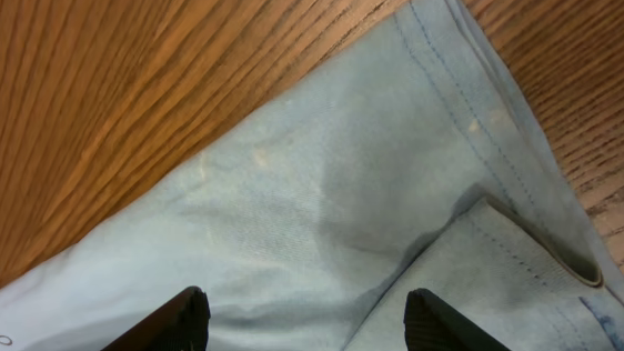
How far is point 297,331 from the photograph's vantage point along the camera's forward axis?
19.5cm

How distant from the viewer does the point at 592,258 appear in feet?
0.440

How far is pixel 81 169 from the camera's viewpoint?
0.216 metres

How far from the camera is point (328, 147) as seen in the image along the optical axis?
156 millimetres

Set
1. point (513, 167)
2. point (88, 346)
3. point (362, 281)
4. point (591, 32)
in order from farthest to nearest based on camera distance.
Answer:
point (88, 346) → point (362, 281) → point (513, 167) → point (591, 32)

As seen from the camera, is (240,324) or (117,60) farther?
(240,324)

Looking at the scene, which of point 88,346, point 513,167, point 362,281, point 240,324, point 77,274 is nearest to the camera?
point 513,167

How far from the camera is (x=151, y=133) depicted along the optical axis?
0.187 metres

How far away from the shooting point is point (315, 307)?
0.605ft

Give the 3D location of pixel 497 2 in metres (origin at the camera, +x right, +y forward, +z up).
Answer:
(0.061, 0.119, 0.057)

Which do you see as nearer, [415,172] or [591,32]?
[591,32]

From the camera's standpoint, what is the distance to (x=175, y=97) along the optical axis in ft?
0.572

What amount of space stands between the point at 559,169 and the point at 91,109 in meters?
0.224

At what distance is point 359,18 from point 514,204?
0.301ft

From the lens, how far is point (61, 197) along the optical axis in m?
0.231

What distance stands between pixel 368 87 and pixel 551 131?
6.6 centimetres

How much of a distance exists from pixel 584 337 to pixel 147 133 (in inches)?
8.62

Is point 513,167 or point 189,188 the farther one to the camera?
point 189,188

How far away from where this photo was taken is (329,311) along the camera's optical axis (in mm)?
183

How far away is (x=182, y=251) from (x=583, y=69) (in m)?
0.199

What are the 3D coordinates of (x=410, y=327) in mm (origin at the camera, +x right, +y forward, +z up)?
(25, 93, -39)

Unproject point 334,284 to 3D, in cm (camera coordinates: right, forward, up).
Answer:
(1.1, 17.6, -5.3)

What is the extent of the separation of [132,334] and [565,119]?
5.60 inches
